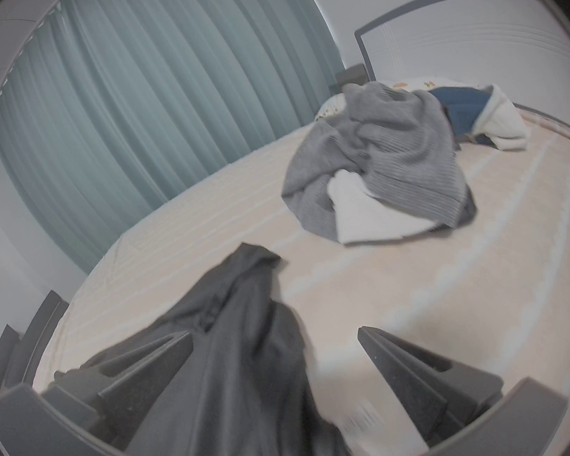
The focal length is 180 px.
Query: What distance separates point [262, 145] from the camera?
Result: about 50 inches
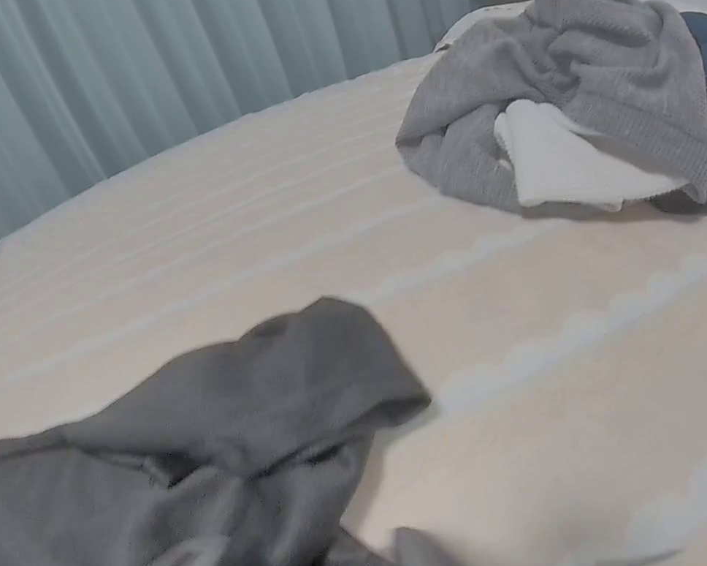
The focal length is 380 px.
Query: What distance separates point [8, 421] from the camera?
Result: about 7 inches
